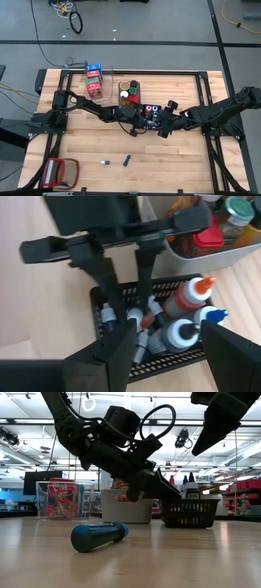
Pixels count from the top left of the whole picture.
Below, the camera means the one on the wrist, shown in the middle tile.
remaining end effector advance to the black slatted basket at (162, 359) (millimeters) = 93
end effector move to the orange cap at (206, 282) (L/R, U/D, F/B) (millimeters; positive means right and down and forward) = 40, -5, 74
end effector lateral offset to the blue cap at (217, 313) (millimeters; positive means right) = 49
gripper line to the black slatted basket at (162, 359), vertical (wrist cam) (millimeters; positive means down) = 106
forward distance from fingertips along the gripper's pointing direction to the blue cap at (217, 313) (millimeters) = 57
